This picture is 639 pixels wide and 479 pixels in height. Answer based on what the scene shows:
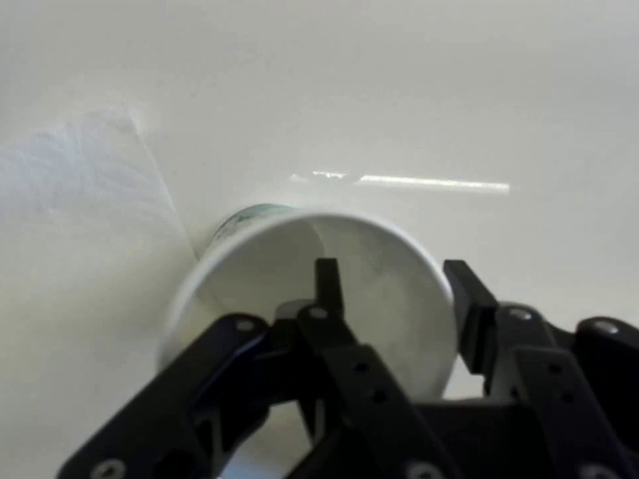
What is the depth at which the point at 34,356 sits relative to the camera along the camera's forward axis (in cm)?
22.8

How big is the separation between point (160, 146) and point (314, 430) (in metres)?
0.161

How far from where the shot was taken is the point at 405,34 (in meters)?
0.240

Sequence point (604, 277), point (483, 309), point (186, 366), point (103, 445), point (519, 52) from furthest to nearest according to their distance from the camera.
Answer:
1. point (604, 277)
2. point (519, 52)
3. point (483, 309)
4. point (186, 366)
5. point (103, 445)

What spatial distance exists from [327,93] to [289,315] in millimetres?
140

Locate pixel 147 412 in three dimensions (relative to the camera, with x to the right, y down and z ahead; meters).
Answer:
(-0.032, 0.032, 0.088)

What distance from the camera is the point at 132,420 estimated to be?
8.7cm

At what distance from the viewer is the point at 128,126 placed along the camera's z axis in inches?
8.61

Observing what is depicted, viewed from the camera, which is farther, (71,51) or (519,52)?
(519,52)

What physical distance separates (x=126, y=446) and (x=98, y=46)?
187mm

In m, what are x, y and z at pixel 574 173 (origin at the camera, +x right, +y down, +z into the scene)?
(0.142, -0.037, 0.279)

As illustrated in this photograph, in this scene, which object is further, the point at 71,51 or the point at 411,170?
the point at 411,170

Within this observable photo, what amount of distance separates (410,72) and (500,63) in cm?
4.9

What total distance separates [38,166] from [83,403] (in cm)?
11.7

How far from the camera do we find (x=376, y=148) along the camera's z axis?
0.819ft

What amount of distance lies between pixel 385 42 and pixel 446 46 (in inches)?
1.26

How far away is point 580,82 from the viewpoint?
26.8 centimetres

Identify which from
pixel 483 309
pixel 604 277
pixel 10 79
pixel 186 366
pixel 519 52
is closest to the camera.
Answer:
pixel 186 366

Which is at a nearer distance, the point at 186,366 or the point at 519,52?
the point at 186,366

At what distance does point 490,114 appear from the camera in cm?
26.0

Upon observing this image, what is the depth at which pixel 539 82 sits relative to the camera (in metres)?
0.263

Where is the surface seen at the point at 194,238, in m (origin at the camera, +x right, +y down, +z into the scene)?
(-0.062, 0.000, 0.238)

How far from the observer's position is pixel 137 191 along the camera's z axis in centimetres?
22.5
